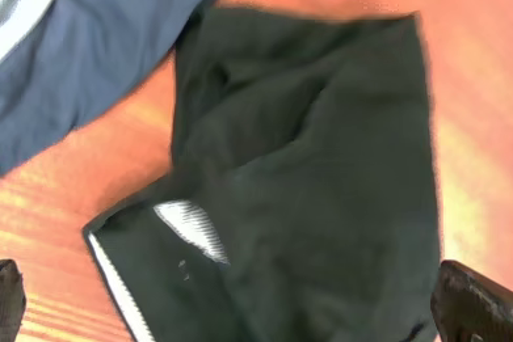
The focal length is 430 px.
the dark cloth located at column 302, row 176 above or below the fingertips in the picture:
Above.
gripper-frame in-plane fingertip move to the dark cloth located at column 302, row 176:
0.053 metres right, 0.098 metres down.
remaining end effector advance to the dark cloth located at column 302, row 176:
0.200 metres.
